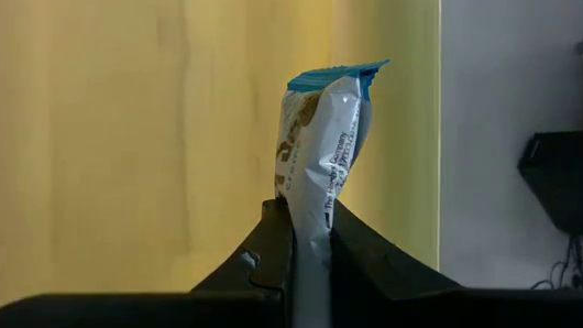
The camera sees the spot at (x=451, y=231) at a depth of 5 feet.
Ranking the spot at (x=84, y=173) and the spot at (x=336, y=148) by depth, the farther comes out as the spot at (x=84, y=173).
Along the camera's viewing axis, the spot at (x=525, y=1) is 6 feet out.
